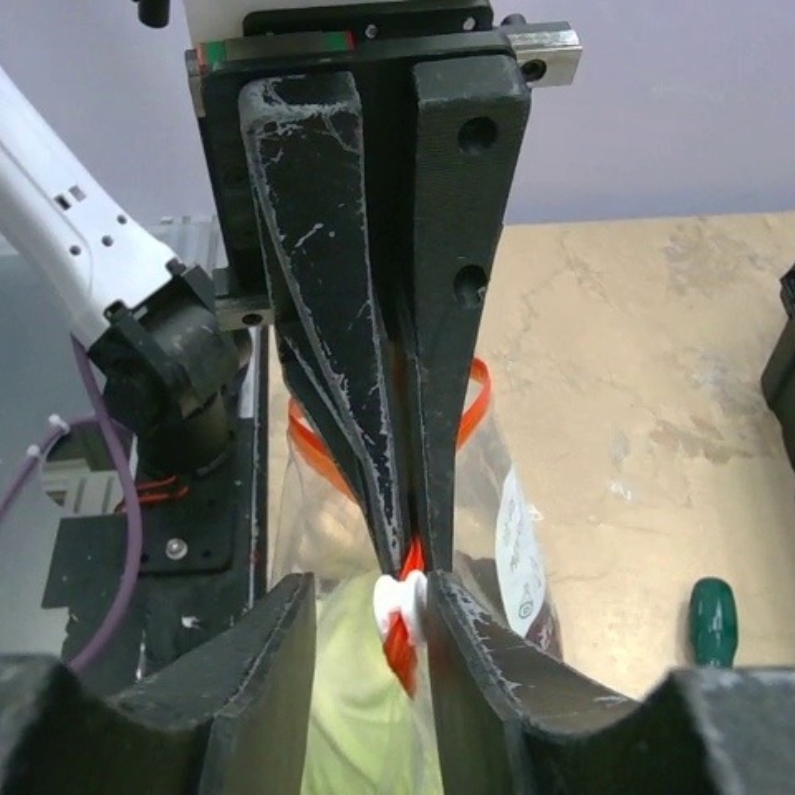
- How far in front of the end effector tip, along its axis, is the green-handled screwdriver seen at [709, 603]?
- 149 millimeters.
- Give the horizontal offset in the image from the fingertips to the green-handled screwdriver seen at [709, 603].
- Right: 200 millimeters.
